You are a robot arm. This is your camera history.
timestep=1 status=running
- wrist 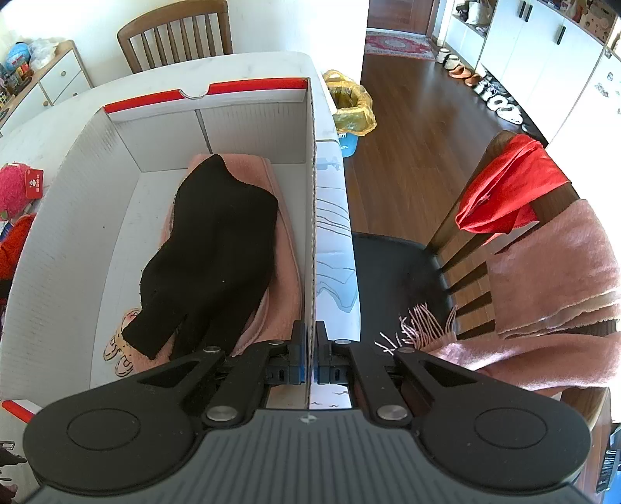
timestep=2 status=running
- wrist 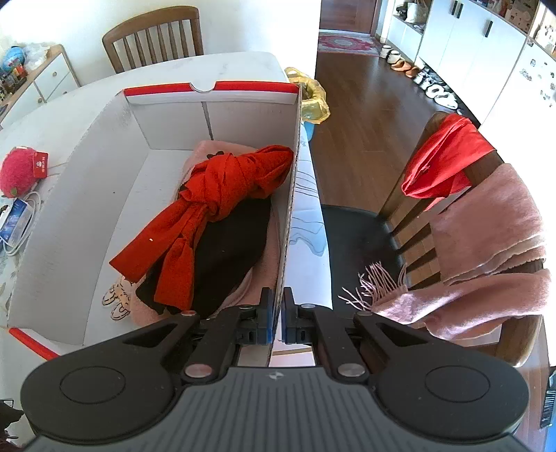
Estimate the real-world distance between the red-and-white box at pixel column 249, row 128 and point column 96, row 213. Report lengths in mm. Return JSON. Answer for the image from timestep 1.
{"answer_mm": 167}
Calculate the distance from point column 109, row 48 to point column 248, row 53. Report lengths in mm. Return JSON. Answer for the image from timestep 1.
{"answer_mm": 987}
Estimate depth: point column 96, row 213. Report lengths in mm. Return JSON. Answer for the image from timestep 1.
{"answer_mm": 218}
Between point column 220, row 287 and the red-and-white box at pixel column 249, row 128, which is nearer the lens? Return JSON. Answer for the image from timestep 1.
{"answer": "point column 220, row 287"}
